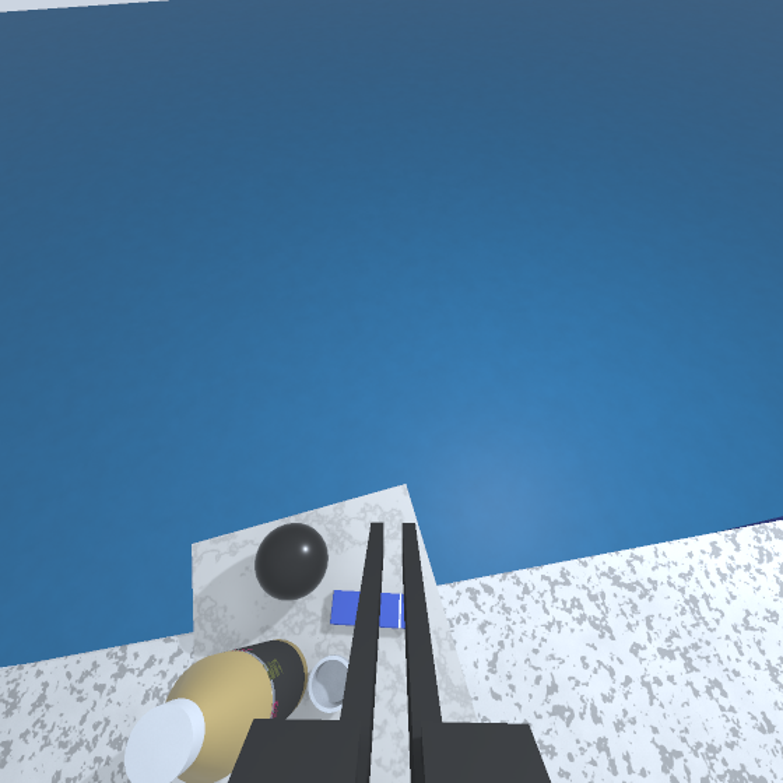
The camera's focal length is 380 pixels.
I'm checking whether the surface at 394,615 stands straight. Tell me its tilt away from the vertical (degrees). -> approximately 90°
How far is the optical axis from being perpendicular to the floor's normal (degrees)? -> approximately 60°
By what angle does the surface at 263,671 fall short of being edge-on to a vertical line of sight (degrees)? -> approximately 1°
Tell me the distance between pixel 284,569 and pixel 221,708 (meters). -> approximately 0.12 m
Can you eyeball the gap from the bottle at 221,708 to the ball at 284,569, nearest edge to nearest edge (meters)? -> approximately 0.03 m
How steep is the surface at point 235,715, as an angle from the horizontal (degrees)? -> approximately 66°
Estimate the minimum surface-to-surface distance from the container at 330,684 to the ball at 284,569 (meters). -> approximately 0.05 m
